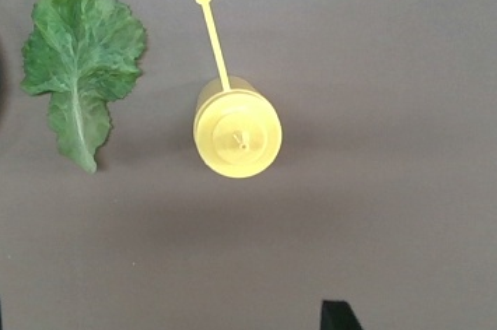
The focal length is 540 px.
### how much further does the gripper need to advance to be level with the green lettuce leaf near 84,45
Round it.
15 inches

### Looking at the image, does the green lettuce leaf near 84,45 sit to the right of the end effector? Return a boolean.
false

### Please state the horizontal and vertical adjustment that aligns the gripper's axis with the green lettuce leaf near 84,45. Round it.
left by 4 inches, up by 3 inches

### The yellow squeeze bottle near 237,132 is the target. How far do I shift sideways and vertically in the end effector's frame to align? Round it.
1 inch right, 1 inch up

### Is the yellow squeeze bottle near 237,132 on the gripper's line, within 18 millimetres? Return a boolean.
false

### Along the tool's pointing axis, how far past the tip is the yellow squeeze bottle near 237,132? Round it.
8 inches

